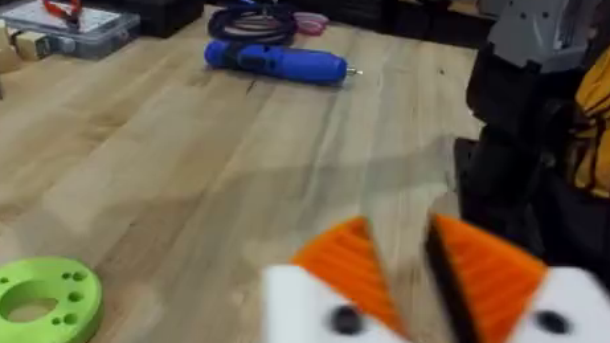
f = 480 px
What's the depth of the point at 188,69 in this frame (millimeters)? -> Around 702 millimeters.
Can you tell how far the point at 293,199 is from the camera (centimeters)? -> Looks like 46.9 centimeters.
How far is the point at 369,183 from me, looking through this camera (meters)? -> About 0.510 meters.
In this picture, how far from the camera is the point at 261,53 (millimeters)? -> 690 millimeters or so.
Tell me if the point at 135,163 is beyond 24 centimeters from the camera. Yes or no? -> Yes
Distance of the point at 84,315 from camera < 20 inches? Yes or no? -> Yes
